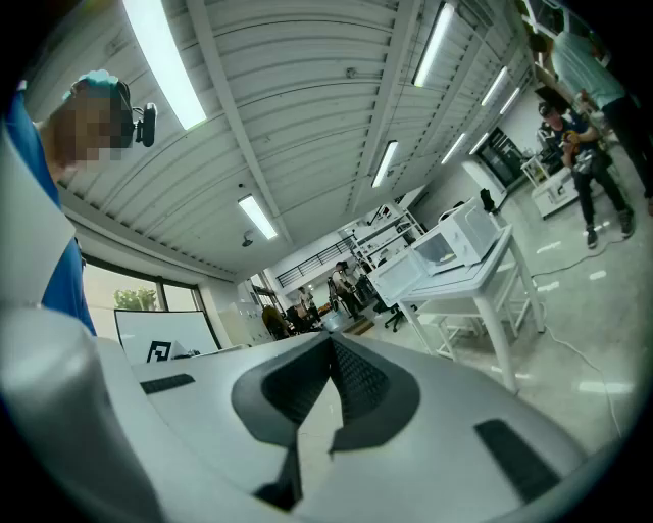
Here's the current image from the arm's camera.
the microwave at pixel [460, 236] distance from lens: 54.1 centimeters
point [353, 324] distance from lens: 313.0 centimeters
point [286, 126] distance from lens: 141.6 centimeters
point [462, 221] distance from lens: 53.4 centimeters
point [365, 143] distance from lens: 223.9 centimeters
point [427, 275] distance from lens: 88.8 centimeters
